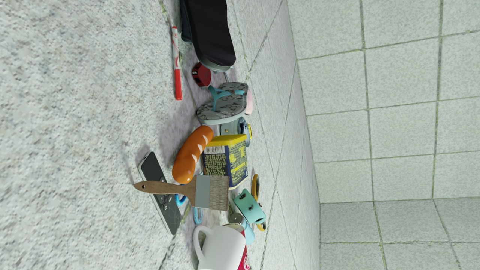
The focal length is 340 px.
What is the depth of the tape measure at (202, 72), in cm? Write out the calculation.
Edge pixels: (199, 62), (199, 86)
True size across the line of sight ≈ 5.4 cm
Size in the image = 86 - 62 = 24 px
Distance = focal length · true size / size in the image = 340 · 5.4 / 24 = 76.5 cm
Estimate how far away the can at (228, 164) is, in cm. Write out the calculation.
Edge pixels: (229, 134), (229, 189)
True size across the line of sight ≈ 12.3 cm
Size in the image = 189 - 134 = 55 px
Distance = focal length · true size / size in the image = 340 · 12.3 / 55 = 76.0 cm
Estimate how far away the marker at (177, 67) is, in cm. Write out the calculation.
Edge pixels: (174, 26), (178, 100)
True size across the line of sight ≈ 14.0 cm
Size in the image = √((178 - 174)² + (100 - 26)²) = 74 px
Distance = focal length · true size / size in the image = 340 · 14.0 / 74 = 64.3 cm
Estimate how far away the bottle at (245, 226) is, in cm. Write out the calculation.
Edge pixels: (231, 213), (253, 241)
True size across the line of sight ≈ 9.1 cm
Size in the image = √((253 - 231)² + (241 - 213)²) = 36 px
Distance = focal length · true size / size in the image = 340 · 9.1 / 36 = 85.9 cm
